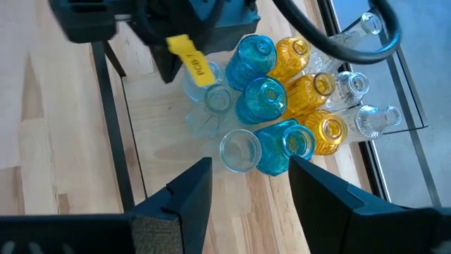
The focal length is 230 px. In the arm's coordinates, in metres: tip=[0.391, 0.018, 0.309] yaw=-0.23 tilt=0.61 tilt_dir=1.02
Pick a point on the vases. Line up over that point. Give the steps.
Vases: pixel (271, 116)
Spot straight below the gripper: (198, 174)
Offset right in the image ≈ 0.091 m
Offset up in the image ≈ 0.079 m
Image right, in the arm's axes = (cos(yaw), sin(yaw)) = (cos(-0.23), sin(-0.23)) = (0.974, -0.228)
Image up, in the arm's axes = (-sin(yaw), cos(yaw)) = (0.228, 0.974)
Move = offset right × image right + offset up × image up = 0.091 × (0.974, -0.228) + 0.079 × (0.228, 0.974) = (0.107, 0.056) m
Target = tip + move = (0.391, 0.018) + (0.107, 0.056) = (0.498, 0.074) m
Length of the move = √(0.107² + 0.056²) = 0.121 m
Lined up to begin with (within 0.02 m)? 0.121 ≥ 0.02, so no
